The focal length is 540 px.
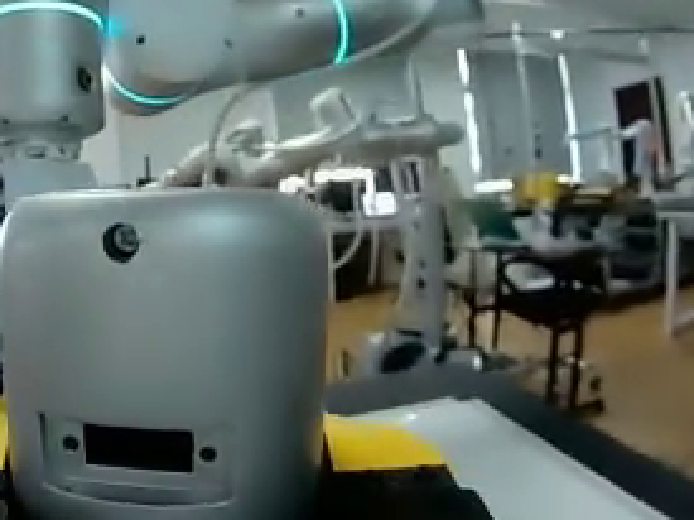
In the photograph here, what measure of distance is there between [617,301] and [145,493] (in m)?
4.30

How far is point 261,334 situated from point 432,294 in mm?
2165

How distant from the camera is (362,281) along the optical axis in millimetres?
4812

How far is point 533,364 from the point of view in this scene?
2.53 m

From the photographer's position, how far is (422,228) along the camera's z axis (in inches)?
86.05

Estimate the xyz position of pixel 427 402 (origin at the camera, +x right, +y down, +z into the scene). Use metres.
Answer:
(0.094, 0.153, 0.567)

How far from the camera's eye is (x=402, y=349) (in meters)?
2.31

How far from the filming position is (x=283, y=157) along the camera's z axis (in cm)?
147.9

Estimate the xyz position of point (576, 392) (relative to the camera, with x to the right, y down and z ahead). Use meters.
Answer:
(1.033, 0.582, 2.144)

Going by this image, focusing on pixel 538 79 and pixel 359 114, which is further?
pixel 538 79

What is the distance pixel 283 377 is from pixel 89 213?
0.04 meters

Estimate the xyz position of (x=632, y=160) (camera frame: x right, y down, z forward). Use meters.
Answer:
(2.917, -0.834, 4.736)

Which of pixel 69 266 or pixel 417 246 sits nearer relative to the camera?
pixel 69 266

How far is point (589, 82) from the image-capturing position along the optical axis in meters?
4.70

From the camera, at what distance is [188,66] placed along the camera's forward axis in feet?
1.19

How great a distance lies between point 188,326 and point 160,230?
0.01 m

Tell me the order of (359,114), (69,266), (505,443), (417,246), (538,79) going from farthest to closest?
(538,79) > (417,246) > (359,114) > (505,443) > (69,266)

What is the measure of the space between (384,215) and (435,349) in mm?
2626

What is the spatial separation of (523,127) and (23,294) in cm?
501.2

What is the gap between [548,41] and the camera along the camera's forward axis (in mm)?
4610

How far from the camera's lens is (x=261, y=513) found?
0.250ft

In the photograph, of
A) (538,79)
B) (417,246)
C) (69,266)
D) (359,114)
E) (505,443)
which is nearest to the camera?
(69,266)

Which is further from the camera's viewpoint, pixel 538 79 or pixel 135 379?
pixel 538 79
